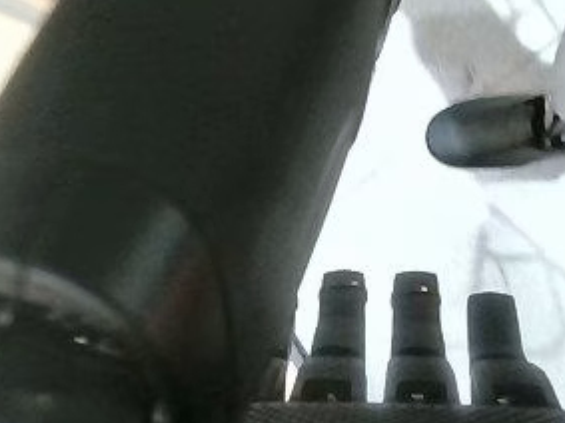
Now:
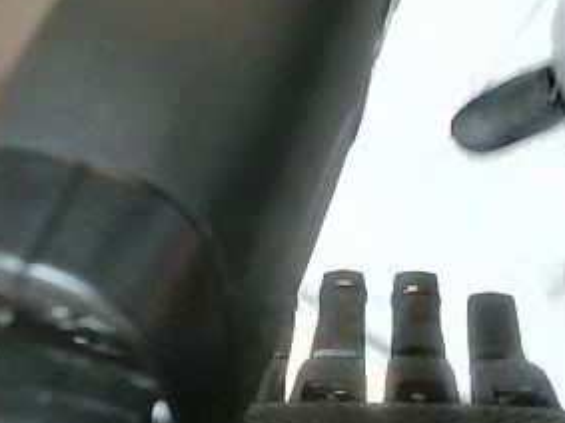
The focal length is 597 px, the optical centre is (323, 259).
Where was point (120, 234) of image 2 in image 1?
on the gripper
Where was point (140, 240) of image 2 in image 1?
on the gripper
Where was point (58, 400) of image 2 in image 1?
on the gripper
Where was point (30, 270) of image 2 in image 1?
on the gripper
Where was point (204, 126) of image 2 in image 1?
on the gripper
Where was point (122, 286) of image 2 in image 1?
on the gripper
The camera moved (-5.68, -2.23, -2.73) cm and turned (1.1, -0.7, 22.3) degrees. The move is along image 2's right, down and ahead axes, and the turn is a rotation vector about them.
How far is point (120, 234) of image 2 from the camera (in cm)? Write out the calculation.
Same point in image 1: it moves with the camera, so can't triangulate
Depth by eye ≈ 4.8 cm
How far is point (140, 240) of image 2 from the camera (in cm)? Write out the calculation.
Same point in image 1: it moves with the camera, so can't triangulate
Depth by eye ≈ 4.9 cm
